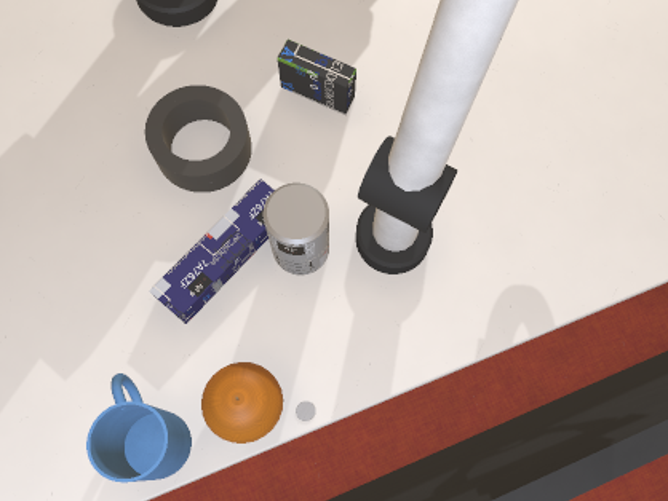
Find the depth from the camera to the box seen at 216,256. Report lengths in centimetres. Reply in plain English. It's about 76.9 centimeters away.
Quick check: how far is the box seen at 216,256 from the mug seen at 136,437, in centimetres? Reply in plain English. Around 21.1 centimeters.
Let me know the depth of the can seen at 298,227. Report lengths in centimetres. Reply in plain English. Its depth is about 69.0 centimeters.
